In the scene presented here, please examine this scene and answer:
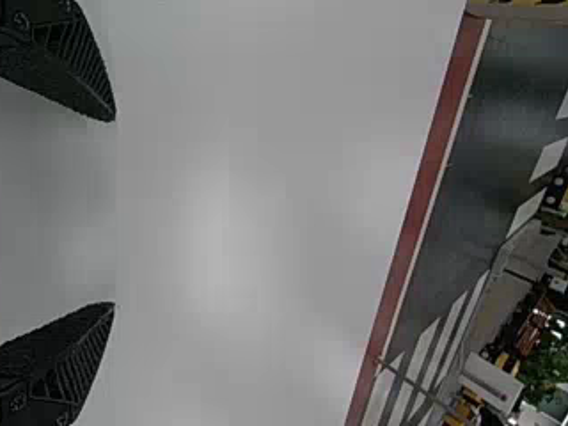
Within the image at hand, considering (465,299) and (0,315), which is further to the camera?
(465,299)

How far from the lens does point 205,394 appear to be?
1.100 ft

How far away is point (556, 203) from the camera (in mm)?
7602

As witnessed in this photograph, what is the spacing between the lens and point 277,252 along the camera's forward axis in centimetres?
33.5

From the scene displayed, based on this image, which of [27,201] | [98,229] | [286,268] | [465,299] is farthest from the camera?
[465,299]

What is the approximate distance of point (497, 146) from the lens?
3.804 m

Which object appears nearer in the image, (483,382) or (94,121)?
(94,121)

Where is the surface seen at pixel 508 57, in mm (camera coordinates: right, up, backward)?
(1771, 1229, -3099)

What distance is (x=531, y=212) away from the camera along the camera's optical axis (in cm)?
703.0

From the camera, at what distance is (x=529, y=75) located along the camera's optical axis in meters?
3.704

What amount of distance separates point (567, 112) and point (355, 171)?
6.948 metres

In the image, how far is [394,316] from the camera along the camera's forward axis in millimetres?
3422

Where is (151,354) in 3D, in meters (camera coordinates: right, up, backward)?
(-0.094, -0.100, -0.268)

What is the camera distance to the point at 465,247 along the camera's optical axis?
437.2 cm

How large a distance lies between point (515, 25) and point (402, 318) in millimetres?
2561

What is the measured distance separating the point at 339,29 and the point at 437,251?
3.652 meters

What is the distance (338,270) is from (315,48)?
24.4 cm

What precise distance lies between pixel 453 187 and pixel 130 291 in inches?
134.78

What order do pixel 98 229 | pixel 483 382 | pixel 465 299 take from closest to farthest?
pixel 98 229 → pixel 465 299 → pixel 483 382

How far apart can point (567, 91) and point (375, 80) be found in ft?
20.640

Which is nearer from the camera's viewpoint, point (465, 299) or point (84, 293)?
point (84, 293)

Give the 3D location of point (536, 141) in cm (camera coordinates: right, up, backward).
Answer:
(324.8, 92.7, -507.0)

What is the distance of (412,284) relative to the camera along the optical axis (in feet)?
11.306
